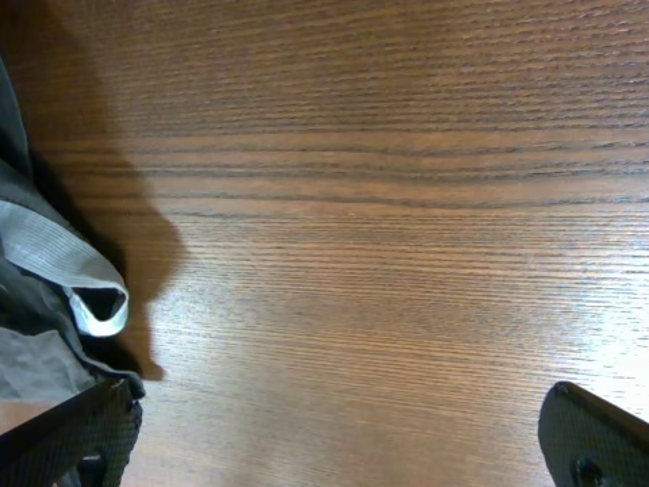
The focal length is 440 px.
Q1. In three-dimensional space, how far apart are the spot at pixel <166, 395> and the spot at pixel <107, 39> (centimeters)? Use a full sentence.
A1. The vector from the spot at pixel <166, 395> to the spot at pixel <107, 39> has a length of 19.7 cm.

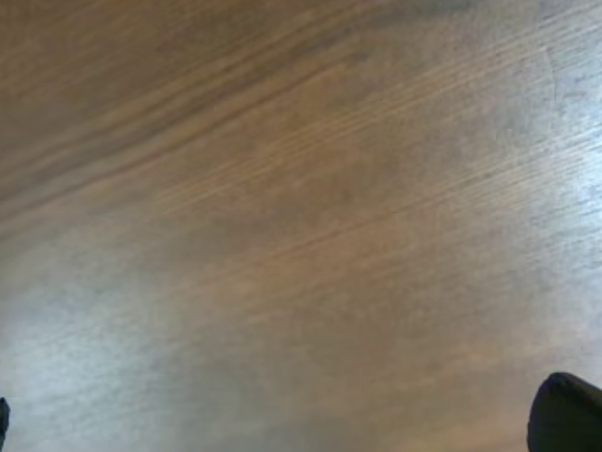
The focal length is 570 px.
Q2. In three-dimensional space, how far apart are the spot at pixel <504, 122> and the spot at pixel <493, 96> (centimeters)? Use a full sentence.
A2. The vector from the spot at pixel <504, 122> to the spot at pixel <493, 96> has a length of 1.3 cm.

